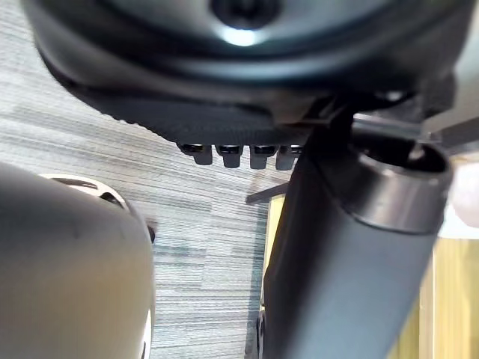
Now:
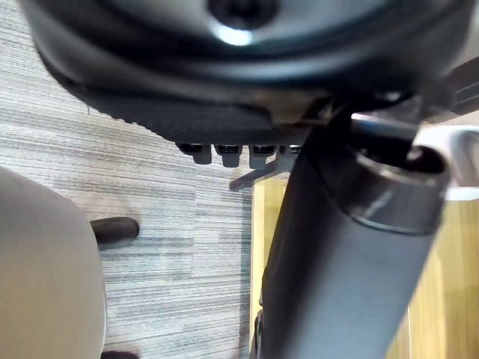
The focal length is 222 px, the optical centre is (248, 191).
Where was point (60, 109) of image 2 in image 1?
[91, 116]
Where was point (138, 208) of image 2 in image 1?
[155, 216]
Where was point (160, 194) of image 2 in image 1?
[178, 204]
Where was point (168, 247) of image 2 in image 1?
[181, 257]
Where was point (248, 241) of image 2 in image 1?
[261, 257]
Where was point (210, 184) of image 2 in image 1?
[227, 196]
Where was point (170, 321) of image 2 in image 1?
[176, 332]
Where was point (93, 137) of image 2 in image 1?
[120, 144]
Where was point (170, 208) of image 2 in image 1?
[186, 218]
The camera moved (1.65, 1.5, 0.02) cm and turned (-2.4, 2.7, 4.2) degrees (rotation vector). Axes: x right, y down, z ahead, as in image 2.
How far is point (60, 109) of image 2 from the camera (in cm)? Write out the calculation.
Same point in image 1: (91, 116)
Lens distortion: small
With the camera's turn undone = (91, 116) rotated by (2.4, -2.7, -4.2) degrees = (67, 115)
Shift in x = 67 − 60 = 7 px, too small to triangulate
Depth ≈ 47.9 cm
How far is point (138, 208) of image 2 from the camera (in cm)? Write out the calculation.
Same point in image 1: (155, 216)
Lens distortion: small
With the camera's turn undone = (155, 216) rotated by (2.4, -2.7, -4.2) degrees = (145, 214)
Shift in x = 145 − 138 = 7 px, too small to triangulate
Depth ≈ 52.8 cm
